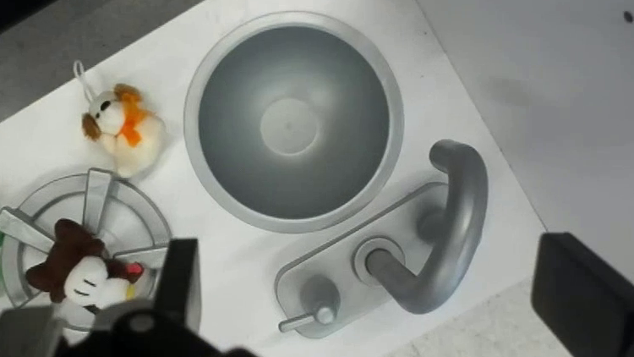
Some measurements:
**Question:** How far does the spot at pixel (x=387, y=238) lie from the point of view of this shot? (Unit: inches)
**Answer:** Approximately 19.2 inches

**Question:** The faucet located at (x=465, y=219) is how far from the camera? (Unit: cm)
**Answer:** Approximately 35.8 centimetres

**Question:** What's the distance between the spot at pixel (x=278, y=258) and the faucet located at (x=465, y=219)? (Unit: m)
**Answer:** Approximately 0.180 metres

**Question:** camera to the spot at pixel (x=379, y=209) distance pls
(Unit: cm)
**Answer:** Approximately 49.7 centimetres

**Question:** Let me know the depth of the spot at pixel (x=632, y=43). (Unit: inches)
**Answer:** Approximately 10.8 inches

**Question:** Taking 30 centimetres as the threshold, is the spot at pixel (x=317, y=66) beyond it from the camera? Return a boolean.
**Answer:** True

